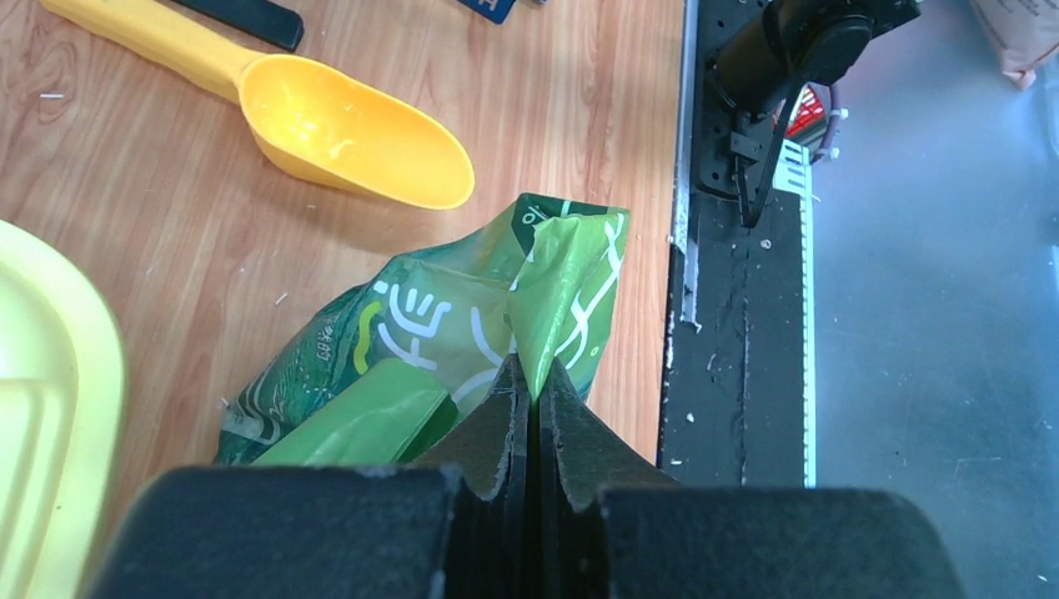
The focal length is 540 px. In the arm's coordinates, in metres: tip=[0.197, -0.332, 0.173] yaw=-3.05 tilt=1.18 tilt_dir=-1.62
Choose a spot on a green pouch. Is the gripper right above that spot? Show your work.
Green pouch: at (487, 296)
Spot straight below the gripper: (534, 367)
Offset right in the picture ≈ -0.014 m
Offset up in the picture ≈ 0.019 m
Picture right, in the arm's axes = (cos(yaw), sin(yaw)) = (cos(-3.05), sin(-3.05)) = (-0.996, -0.091)
Picture up, in the arm's axes = (-sin(yaw), cos(yaw)) = (0.091, -0.996)
Move = offset right × picture right + offset up × picture up = -0.014 × (-0.996, -0.091) + 0.019 × (0.091, -0.996) = (0.016, -0.018) m
Target = tip + move = (0.197, -0.332) + (0.016, -0.018) = (0.213, -0.350) m
Distance to move = √(0.016² + (-0.018)²) = 0.024 m
Lined up (within 0.02 m)? 0.024 ≥ 0.02, so no
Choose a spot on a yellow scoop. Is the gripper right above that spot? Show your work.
Yellow scoop: at (340, 134)
Spot straight below the gripper: (534, 367)
Offset right in the picture ≈ -0.067 m
Offset up in the picture ≈ 0.142 m
Picture right, in the arm's axes = (cos(yaw), sin(yaw)) = (cos(-3.05), sin(-3.05)) = (-0.996, -0.091)
Picture up, in the arm's axes = (-sin(yaw), cos(yaw)) = (0.091, -0.996)
Move = offset right × picture right + offset up × picture up = -0.067 × (-0.996, -0.091) + 0.142 × (0.091, -0.996) = (0.080, -0.135) m
Target = tip + move = (0.197, -0.332) + (0.080, -0.135) = (0.277, -0.467) m
Distance to move = √(0.080² + (-0.135)²) = 0.157 m
Lined up (within 0.02 m)? 0.157 ≥ 0.02, so no
